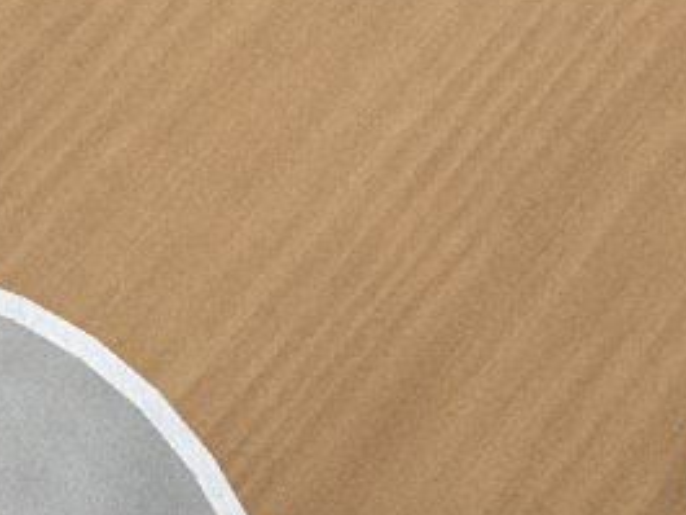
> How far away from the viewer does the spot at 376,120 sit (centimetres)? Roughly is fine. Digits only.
21
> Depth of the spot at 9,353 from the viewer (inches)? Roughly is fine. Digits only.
7
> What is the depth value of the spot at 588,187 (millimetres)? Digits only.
211
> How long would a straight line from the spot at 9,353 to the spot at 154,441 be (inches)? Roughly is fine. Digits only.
1
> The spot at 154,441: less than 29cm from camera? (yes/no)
yes
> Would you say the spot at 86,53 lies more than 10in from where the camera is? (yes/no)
no
